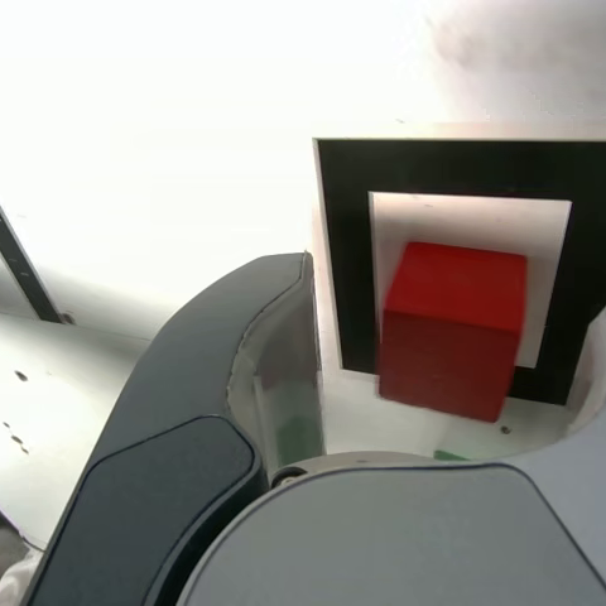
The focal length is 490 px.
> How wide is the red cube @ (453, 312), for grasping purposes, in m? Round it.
0.04 metres wide.
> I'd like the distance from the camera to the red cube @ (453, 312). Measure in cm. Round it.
Looks like 14 centimetres.
